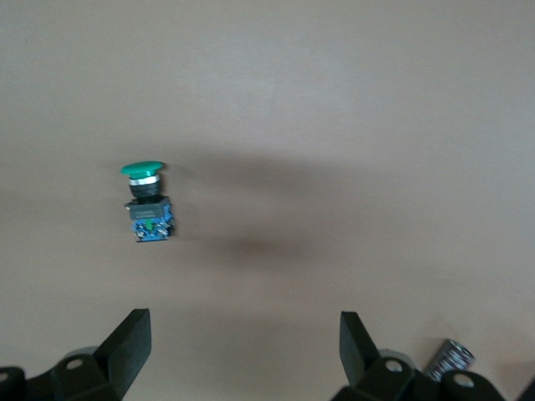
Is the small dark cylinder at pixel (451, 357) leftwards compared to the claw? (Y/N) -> N
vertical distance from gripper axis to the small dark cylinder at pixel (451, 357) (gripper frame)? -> down 5.7 in
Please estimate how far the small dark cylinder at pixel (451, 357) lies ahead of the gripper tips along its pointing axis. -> around 7.5 in
